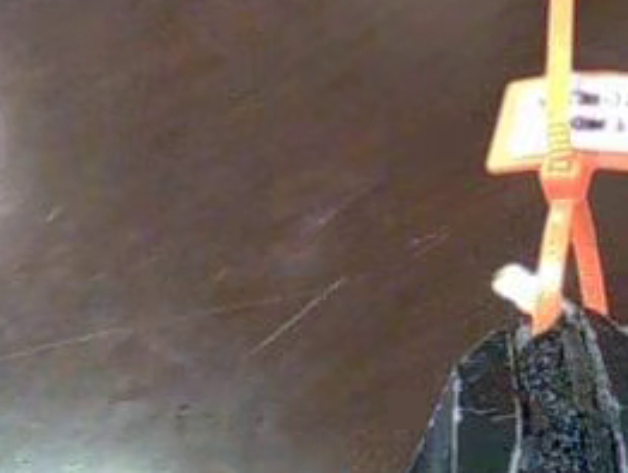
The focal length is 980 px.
Which has the larger depth value, the spot at [578, 430] or the spot at [176, 78]?
That's the spot at [176, 78].
Range to the spot at [459, 464]? In mm, please.
Depth: 82 millimetres.
If I'm looking through this camera, how far away is the spot at [461, 25]? In mm, please.
325 millimetres or so.
how far away is the spot at [459, 464] from the spot at [461, 25]
In mm, please.
Just about 262 millimetres.
The spot at [274, 277] is how far from the camera? In mm, please.
280 millimetres, roughly.
Who's closer to the camera, the spot at [485, 438] or the spot at [140, 212]?
Closer: the spot at [485, 438]
Tell me how far it is between the spot at [274, 277] and the spot at [140, 212]. In mm, please.
Just about 52 millimetres.
Checking: how far is the spot at [485, 438] from the spot at [176, 78]? In mm, please.
They're about 271 millimetres apart.
